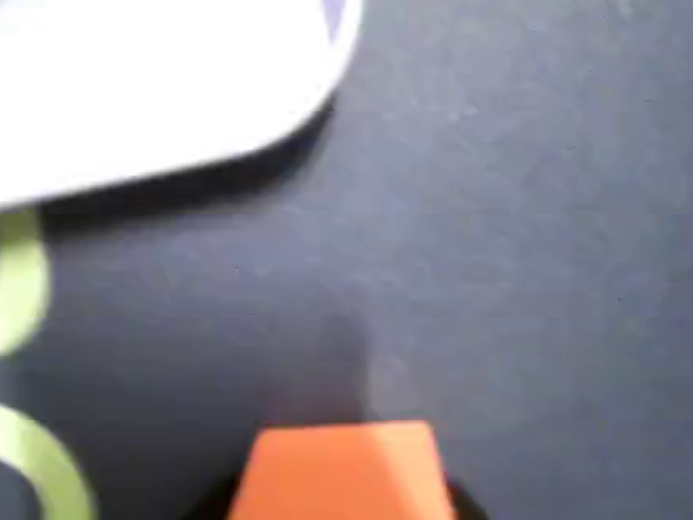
What's the z-distance of the tray at pixel (132, 57) from the camera? No need to be exact. Tell me briefly. -> Somewhere near 0.08 meters.
So how far away from us is pixel (247, 380) in this picture? No need to be exact. Answer in a sentence. -> It's 0.09 meters away.
How far from the camera would you say pixel (242, 371) is? No need to be exact. Answer in a sentence. -> Pixel (242, 371) sits about 0.09 meters away.
So how far is the tray at pixel (132, 57) from pixel (469, 392)? No need to be exact. Answer in a sentence. -> I'd say 0.07 meters.
how far apart pixel (247, 380) and pixel (7, 16)
No need to be exact. Answer in a sentence. -> That's roughly 0.06 meters.
distance from pixel (221, 121) to pixel (129, 366)? No need to be exact. Tell me briefly. -> Straight line: 0.04 meters.
